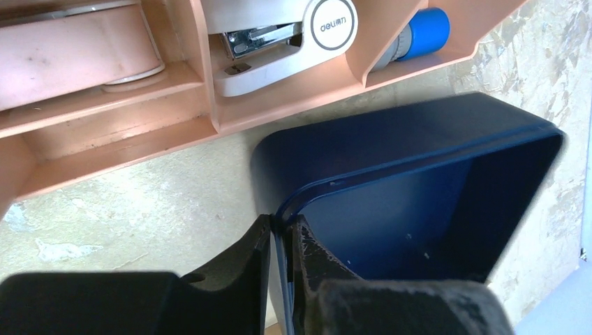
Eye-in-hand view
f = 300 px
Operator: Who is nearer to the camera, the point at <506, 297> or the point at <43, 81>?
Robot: Pretty sure it's the point at <43, 81>.
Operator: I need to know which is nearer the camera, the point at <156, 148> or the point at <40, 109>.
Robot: The point at <40, 109> sits closer.
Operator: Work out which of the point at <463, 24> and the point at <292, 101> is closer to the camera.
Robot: Pretty sure it's the point at <292, 101>.
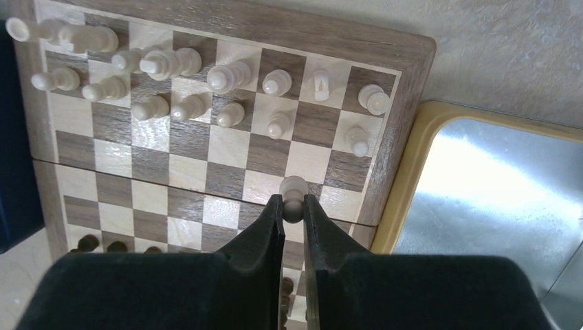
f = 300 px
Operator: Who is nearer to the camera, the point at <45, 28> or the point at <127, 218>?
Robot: Pretty sure it's the point at <45, 28>.
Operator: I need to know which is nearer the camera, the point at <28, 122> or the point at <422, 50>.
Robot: The point at <422, 50> sits closer.
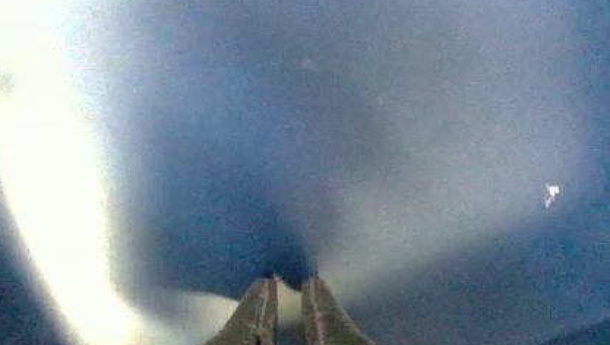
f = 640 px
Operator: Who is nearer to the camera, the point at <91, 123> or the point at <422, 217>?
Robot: Pretty sure it's the point at <91, 123>.
